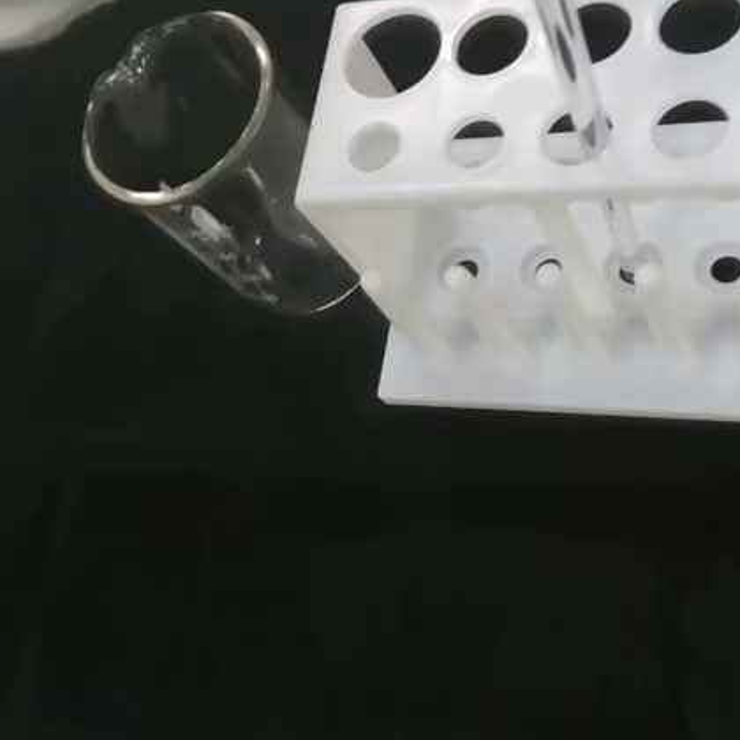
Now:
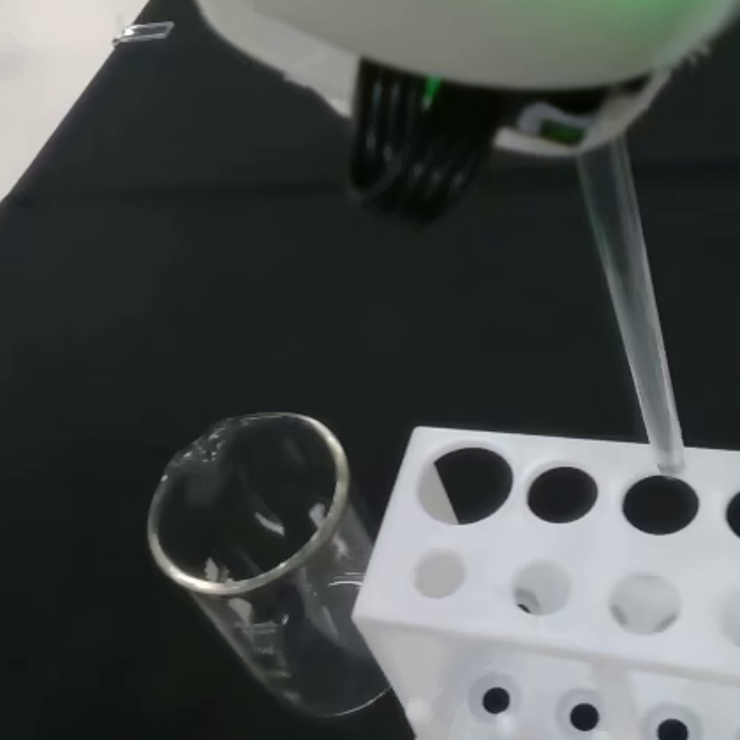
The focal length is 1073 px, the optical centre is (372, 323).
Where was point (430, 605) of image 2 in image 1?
[368, 178]
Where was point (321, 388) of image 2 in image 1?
[262, 1]
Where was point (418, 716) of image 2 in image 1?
[373, 287]
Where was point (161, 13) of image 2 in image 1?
out of view
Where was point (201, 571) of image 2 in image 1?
[150, 191]
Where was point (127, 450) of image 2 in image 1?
[79, 101]
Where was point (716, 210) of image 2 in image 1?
out of view
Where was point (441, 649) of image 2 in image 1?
[391, 222]
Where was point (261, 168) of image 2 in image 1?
out of view
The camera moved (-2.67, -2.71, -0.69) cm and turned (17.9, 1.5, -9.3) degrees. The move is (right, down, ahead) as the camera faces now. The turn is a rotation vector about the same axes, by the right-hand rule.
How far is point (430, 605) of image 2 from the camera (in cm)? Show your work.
Match in image 1: (368, 178)
Lens distortion: small
With the camera's turn undone = (368, 178) rotated by (-17.9, -1.5, 9.3) degrees = (336, 514)
Parallax in x = 336 - 430 = -94 px
Pixels from centre = 336 - 372 = -36 px
Depth = (focal length * move right - pixels from centre * move ahead) / parallax = (1073 * (-2.67) - (-36) * (-0.69)) / (-94) = (-2864.91 - 24.84) / (-94) = -2889.75 / (-94) = 30.7 cm
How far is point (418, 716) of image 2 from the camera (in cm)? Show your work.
Match in image 1: (373, 287)
Lens distortion: small
With the camera's turn undone = (373, 287) rotated by (-17.9, -1.5, 9.3) degrees = (322, 627)
Parallax in x = 322 - 418 = -96 px
Pixels from centre = 322 - 372 = -50 px
Depth = (focal length * move right - pixels from centre * move ahead) / parallax = (1073 * (-2.67) - (-50) * (-0.69)) / (-96) = (-2864.91 - 34.5) / (-96) = -2899.41 / (-96) = 30.2 cm
